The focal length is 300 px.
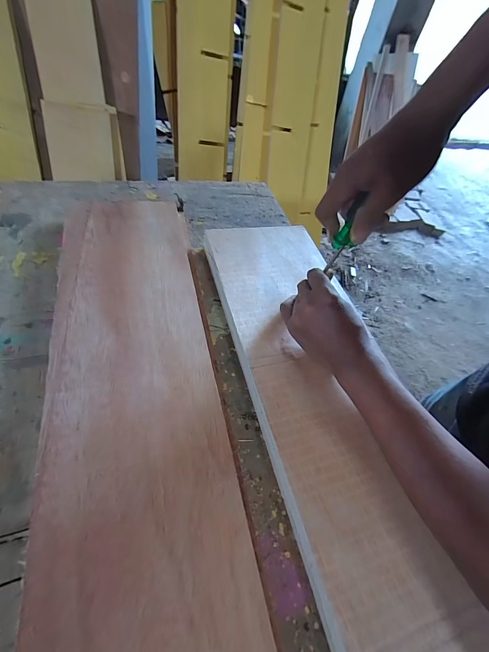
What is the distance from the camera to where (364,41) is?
194.5cm

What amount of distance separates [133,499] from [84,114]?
1269mm

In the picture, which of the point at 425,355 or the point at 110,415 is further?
the point at 425,355

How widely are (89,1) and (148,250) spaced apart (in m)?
1.14

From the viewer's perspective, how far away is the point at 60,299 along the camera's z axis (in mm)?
420

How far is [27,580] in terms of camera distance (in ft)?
0.76

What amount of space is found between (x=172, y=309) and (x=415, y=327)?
1.71 meters

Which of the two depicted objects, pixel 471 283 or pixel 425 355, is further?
pixel 471 283

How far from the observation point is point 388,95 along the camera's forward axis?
221.0 centimetres

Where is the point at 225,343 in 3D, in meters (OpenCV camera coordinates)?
(-0.030, 0.029, 0.451)

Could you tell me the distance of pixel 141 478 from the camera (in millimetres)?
290

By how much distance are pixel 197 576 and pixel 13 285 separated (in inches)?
18.50

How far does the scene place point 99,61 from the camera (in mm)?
1108

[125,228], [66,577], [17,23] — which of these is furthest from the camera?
[17,23]

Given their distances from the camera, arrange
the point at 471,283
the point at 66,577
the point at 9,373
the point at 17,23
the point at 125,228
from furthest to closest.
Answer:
the point at 471,283
the point at 17,23
the point at 125,228
the point at 9,373
the point at 66,577

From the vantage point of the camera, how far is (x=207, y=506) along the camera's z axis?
11.31 inches

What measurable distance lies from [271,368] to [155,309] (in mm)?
191

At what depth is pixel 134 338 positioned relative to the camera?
1.307 ft

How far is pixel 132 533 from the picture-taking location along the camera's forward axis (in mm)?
260

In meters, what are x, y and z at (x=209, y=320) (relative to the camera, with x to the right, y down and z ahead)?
(-0.057, -0.006, 0.473)

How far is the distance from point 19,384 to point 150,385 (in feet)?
0.55

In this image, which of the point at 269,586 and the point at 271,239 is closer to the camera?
the point at 269,586

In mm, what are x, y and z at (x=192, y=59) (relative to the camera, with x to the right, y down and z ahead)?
(-204, -1016, 1201)
